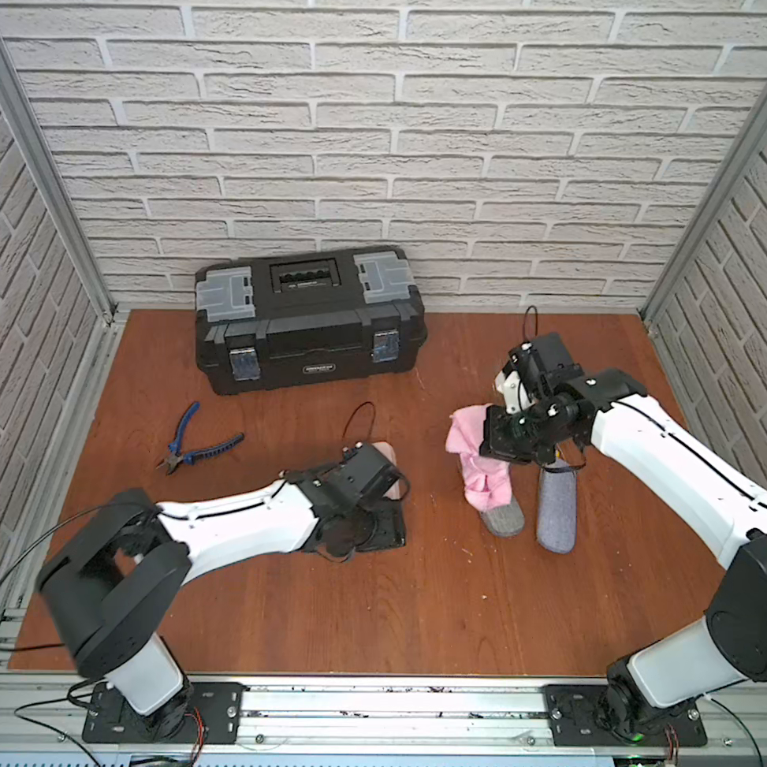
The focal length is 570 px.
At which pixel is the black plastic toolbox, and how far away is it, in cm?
(304, 318), 97.4 cm
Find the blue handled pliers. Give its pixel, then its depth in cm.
(174, 458), 98.6 cm
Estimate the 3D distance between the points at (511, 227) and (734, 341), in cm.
44.1
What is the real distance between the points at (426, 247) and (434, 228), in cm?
4.4
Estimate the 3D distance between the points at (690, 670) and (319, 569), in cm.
50.0
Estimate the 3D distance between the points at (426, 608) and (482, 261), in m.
0.69
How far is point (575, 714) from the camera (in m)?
0.75
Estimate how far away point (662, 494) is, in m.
0.54
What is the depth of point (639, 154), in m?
0.99
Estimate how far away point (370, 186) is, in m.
1.05
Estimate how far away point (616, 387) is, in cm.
60.5
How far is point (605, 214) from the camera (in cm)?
108.9
